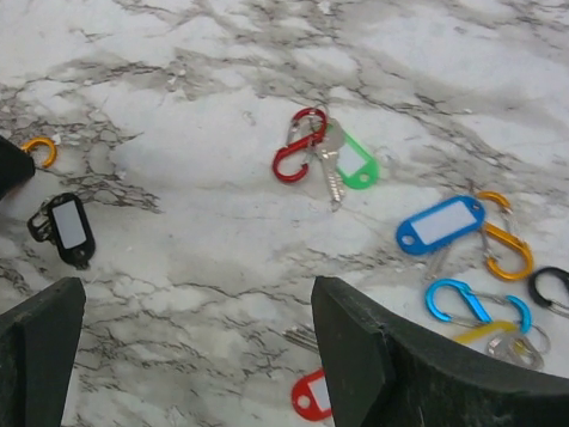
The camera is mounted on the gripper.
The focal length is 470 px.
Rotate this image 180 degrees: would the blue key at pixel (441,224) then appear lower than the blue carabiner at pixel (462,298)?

yes

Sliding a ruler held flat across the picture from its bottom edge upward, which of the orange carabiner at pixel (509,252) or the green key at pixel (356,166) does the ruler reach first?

the orange carabiner

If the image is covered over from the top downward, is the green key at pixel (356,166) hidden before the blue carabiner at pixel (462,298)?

yes

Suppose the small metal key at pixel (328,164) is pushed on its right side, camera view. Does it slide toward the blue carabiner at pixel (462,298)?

no

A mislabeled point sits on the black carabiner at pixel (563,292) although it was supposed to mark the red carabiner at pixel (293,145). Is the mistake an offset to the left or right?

right

